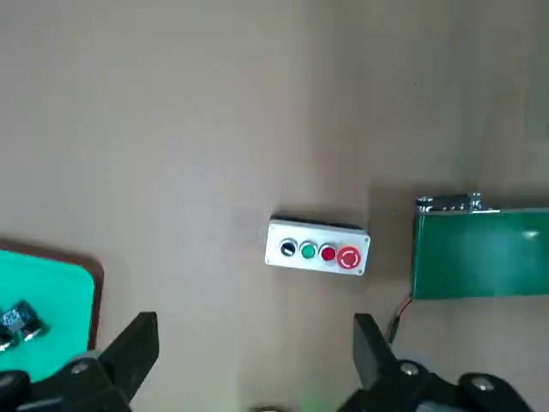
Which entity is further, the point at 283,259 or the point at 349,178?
the point at 349,178

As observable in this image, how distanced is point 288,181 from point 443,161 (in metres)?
0.281

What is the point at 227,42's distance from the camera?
55.0cm

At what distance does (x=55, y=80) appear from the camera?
1.838ft

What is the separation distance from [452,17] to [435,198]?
0.985ft

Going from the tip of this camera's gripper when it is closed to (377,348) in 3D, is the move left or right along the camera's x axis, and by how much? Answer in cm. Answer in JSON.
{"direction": "right", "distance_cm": 4.2}

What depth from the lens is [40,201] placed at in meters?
0.603

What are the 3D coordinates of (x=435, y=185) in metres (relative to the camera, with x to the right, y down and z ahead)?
(0.290, -0.045, 0.604)

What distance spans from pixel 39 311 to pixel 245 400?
449 millimetres

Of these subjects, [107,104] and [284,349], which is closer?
[107,104]

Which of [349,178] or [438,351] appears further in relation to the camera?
[438,351]

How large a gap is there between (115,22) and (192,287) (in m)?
0.480

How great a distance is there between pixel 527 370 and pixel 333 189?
0.565 meters

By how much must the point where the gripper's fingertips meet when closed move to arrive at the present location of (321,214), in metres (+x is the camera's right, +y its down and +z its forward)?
(0.091, -0.044, 0.457)

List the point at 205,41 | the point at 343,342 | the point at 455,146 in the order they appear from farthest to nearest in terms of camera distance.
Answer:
1. the point at 343,342
2. the point at 455,146
3. the point at 205,41

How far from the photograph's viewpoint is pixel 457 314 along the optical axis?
65.8cm

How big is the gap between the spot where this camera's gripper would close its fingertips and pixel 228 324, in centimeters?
53.9

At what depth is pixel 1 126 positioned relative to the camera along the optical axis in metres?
0.575

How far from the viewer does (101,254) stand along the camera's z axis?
2.054ft

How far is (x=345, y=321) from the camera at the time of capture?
25.93 inches

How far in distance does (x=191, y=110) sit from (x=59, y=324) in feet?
1.607

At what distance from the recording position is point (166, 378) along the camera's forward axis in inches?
26.88

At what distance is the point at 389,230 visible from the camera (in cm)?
62.0

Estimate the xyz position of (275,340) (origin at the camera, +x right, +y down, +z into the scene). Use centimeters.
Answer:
(0.0, 26.0, 66.6)

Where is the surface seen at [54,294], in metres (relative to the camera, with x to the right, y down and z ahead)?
(-0.424, 0.161, 0.632)

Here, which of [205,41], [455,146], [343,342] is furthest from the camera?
[343,342]

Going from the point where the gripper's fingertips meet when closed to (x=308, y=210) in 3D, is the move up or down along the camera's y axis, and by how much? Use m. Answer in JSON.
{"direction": "up", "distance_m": 0.051}
